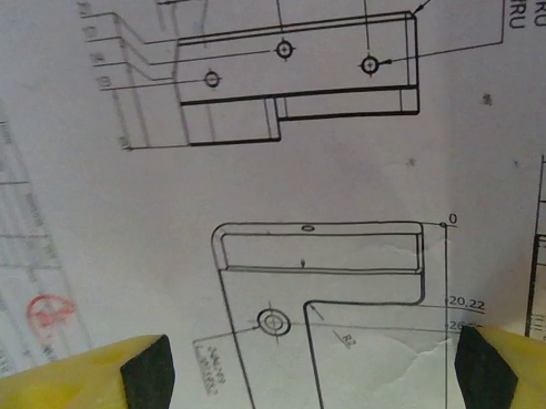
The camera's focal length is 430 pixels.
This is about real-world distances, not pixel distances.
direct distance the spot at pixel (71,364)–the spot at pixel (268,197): 0.047 m.
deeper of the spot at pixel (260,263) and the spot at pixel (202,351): The spot at pixel (202,351).
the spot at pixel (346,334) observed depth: 0.102 m.
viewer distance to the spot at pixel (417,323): 0.094 m.
